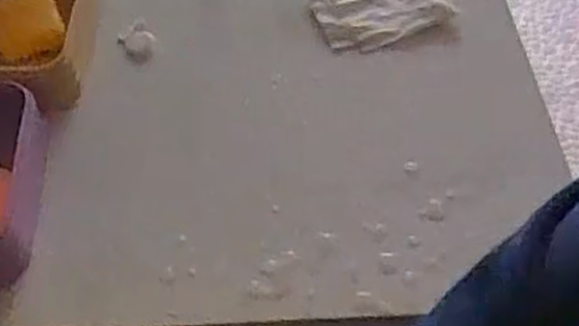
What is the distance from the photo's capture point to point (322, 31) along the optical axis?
58.0 centimetres

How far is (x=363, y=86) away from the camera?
0.546 meters

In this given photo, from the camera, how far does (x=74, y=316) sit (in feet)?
1.437

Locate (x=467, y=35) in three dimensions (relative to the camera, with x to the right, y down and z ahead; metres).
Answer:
(0.127, -0.091, 0.584)

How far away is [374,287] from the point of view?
0.456 m

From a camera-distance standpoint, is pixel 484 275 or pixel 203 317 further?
pixel 203 317

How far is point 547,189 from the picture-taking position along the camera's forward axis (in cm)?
49.6

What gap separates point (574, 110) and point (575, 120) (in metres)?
0.027

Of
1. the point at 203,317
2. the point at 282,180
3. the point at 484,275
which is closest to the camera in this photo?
the point at 484,275

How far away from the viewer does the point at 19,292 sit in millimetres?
442

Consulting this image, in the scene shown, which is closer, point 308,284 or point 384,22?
point 308,284

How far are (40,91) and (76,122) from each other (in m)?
0.032

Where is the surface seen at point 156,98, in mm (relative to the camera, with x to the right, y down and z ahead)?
(-89, -43, 534)

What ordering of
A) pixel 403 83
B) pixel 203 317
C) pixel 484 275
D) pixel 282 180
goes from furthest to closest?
pixel 403 83 → pixel 282 180 → pixel 203 317 → pixel 484 275

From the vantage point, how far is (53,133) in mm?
510

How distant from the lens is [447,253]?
465mm

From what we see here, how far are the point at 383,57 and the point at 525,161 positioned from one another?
0.122 m

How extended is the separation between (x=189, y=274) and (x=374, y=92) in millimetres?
179

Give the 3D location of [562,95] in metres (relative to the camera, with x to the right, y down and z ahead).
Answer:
(0.568, -0.141, 1.712)

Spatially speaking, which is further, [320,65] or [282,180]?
[320,65]

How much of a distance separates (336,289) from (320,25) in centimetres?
21.2

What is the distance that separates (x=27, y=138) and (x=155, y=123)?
3.20 inches

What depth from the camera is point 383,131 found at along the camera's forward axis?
0.520 meters
